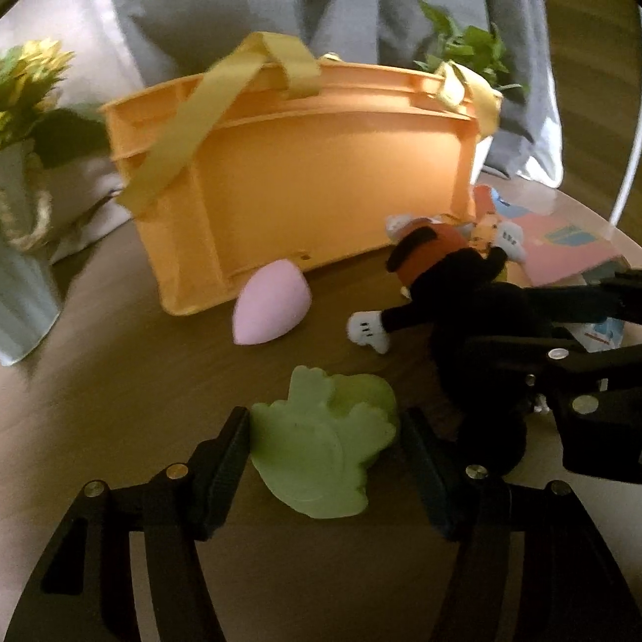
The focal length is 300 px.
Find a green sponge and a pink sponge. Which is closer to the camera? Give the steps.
Green sponge: at (325, 445), depth ≈ 9.7 cm
Pink sponge: at (271, 306), depth ≈ 15.5 cm
Compare the depths: 9.7 < 15.5
Closer to the camera: green sponge
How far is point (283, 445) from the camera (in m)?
0.103
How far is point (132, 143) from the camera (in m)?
0.094
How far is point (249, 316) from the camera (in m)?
0.153
